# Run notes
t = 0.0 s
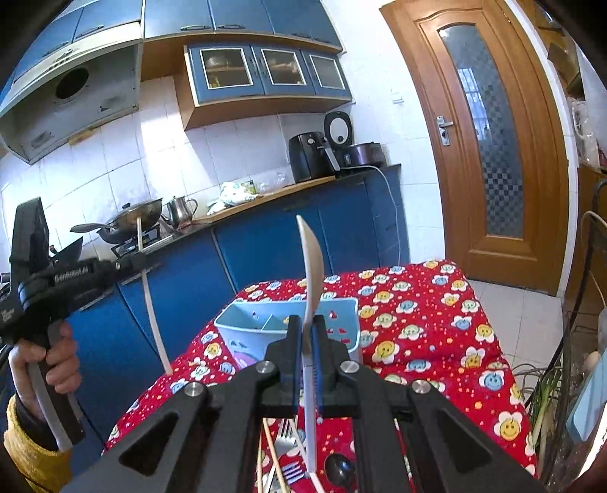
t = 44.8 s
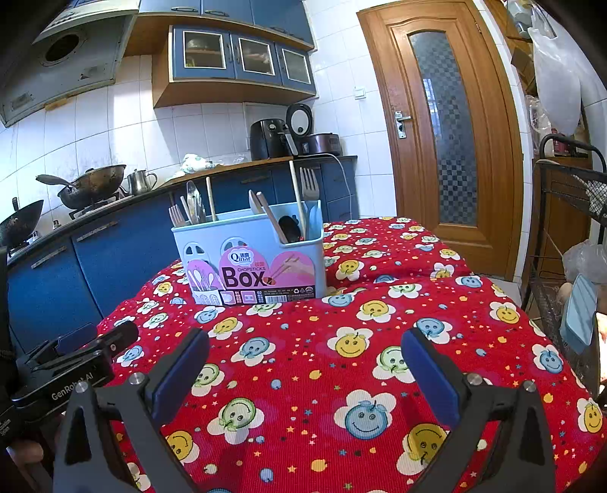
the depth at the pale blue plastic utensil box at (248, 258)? around 0.259 meters
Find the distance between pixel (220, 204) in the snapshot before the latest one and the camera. around 0.857 meters
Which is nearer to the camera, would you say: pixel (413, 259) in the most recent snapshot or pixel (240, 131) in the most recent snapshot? pixel (413, 259) in the most recent snapshot
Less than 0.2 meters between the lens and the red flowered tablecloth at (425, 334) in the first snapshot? no
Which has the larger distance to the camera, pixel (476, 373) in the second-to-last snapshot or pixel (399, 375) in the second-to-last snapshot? pixel (399, 375) in the second-to-last snapshot
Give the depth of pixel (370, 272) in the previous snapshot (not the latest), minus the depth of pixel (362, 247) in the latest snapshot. 0.154 meters
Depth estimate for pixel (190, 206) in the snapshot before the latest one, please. around 1.058 meters
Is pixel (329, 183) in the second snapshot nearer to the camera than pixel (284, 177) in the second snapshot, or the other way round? pixel (284, 177) in the second snapshot
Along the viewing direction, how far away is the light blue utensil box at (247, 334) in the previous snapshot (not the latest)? around 0.276 meters
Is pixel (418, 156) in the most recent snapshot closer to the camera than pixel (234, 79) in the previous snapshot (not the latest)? no
